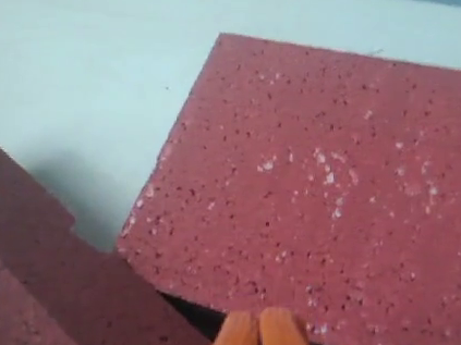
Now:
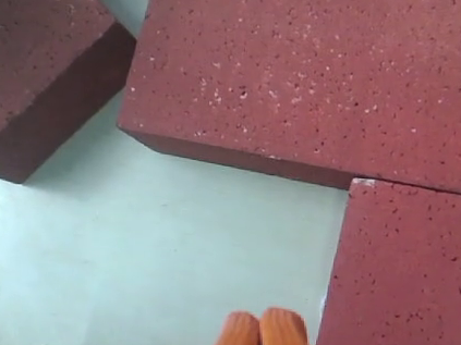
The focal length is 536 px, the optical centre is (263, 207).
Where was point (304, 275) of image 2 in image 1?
out of view
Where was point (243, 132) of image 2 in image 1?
out of view
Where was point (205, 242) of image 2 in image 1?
out of view
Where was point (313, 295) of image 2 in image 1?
out of view
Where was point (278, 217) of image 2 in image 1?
out of view
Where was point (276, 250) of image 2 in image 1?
out of view
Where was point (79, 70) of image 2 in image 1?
out of view
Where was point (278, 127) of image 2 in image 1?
out of view
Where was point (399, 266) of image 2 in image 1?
out of view
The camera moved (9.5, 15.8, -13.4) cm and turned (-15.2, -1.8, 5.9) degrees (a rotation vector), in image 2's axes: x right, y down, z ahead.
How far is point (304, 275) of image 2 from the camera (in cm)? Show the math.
Same point in image 1: out of view, so can't triangulate
Depth: about 29.9 cm
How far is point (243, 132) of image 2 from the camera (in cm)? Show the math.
Same point in image 1: out of view, so can't triangulate
Depth: about 26.7 cm
